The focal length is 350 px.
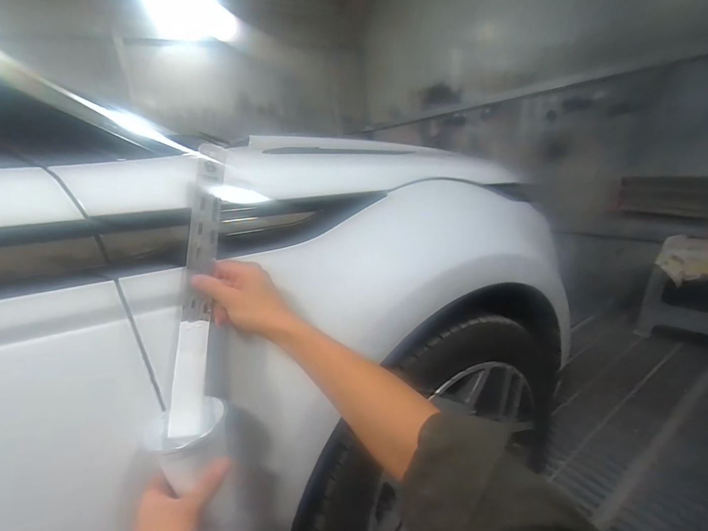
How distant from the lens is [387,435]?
12.75 inches

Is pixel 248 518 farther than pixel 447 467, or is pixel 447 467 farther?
pixel 248 518

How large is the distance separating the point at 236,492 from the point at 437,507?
0.33m

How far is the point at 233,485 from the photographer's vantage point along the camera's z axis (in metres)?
0.47

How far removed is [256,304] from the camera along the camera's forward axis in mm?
394

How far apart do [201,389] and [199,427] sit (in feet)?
0.14

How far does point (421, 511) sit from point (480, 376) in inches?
20.92

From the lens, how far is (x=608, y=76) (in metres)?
1.74

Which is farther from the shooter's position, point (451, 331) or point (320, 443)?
point (451, 331)

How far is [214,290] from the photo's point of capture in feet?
1.37

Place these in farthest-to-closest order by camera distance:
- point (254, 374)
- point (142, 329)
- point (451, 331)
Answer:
point (451, 331) > point (254, 374) > point (142, 329)

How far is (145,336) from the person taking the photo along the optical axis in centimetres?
41.8

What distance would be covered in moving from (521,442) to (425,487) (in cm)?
86.1

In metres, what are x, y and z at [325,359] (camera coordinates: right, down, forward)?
(-0.030, 0.099, 0.365)

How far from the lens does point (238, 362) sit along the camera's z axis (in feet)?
1.52

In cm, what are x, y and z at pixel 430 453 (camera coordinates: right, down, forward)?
(6.1, 15.0, 27.9)

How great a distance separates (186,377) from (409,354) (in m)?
0.38

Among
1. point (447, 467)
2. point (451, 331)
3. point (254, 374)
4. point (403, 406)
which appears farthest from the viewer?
point (451, 331)

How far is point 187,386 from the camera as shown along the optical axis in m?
0.41

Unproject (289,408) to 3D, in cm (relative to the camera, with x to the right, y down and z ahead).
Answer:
(-9.0, 20.1, 49.2)

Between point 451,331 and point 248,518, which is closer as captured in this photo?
point 248,518

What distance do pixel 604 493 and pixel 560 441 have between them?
0.26 m

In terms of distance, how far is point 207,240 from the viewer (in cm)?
42.9
